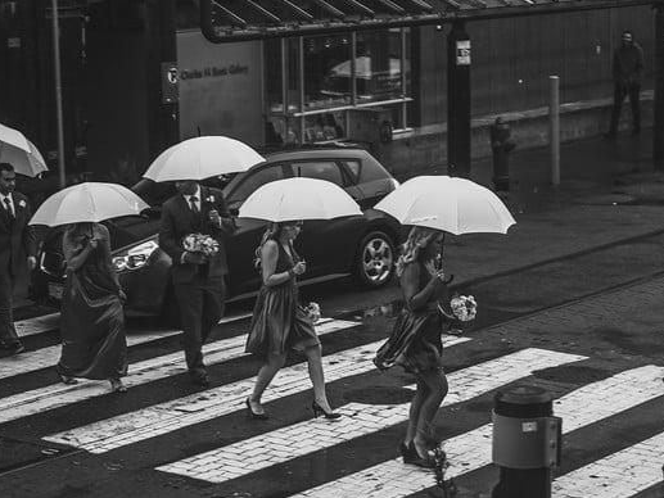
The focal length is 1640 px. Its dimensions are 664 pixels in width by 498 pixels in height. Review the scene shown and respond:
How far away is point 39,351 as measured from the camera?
15.6m

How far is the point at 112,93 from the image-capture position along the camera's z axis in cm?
2492

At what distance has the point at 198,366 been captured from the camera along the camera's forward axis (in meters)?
14.1

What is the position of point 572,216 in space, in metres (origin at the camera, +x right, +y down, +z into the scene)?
(3.40, -0.46, 23.17)

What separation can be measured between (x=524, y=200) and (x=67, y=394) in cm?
1208

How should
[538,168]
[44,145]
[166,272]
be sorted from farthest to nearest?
[538,168]
[44,145]
[166,272]

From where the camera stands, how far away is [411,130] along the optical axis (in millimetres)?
28141

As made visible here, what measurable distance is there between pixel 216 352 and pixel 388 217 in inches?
143

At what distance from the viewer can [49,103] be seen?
2382 cm

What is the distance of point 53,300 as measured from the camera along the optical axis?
643 inches

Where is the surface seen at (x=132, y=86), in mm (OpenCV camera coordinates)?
(-3033, -2475, 24970)

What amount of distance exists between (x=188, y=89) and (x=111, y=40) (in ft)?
4.72

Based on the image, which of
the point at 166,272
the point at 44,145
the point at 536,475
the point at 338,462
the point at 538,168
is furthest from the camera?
the point at 538,168

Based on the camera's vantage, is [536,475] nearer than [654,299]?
Yes

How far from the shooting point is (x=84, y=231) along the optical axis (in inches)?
544

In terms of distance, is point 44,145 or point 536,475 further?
point 44,145

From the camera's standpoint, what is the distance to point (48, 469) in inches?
465

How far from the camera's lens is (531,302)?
17566 millimetres

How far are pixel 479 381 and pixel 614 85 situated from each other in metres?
18.5

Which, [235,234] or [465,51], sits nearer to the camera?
[235,234]

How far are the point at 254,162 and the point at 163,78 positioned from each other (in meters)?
4.67

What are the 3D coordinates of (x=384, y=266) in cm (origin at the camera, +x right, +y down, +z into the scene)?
(59, 19, 1839)

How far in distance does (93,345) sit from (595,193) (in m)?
13.1
